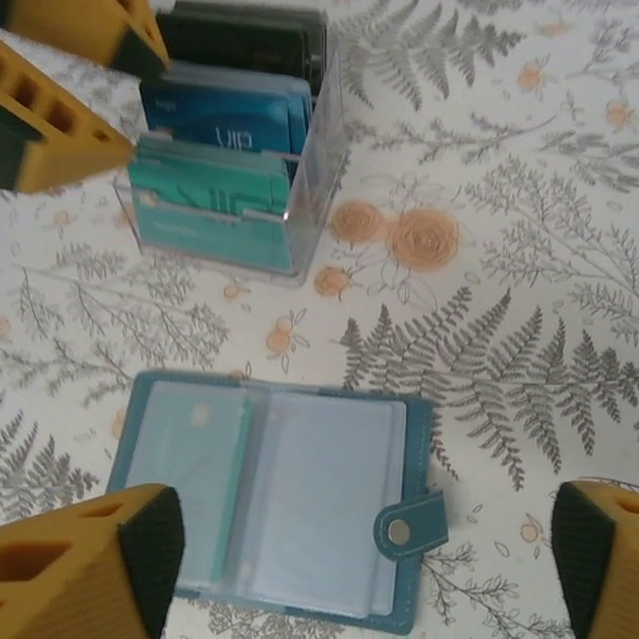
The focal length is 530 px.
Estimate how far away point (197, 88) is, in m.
0.269
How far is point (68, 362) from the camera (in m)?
0.298
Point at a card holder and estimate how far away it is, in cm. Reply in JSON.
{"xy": [312, 518], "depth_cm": 24.6}
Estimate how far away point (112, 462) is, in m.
0.274
